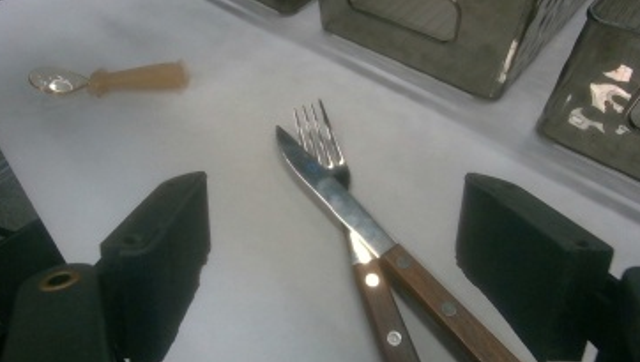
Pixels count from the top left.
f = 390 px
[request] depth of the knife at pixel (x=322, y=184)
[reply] Around 8.6 in.
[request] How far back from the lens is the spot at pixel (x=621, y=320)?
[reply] Around 2.5 in.
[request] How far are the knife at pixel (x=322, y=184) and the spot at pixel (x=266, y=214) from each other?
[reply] Around 1.4 in.
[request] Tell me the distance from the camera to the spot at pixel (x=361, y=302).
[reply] Around 7.3 in.
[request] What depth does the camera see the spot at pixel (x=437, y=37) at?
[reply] Around 9.5 in.
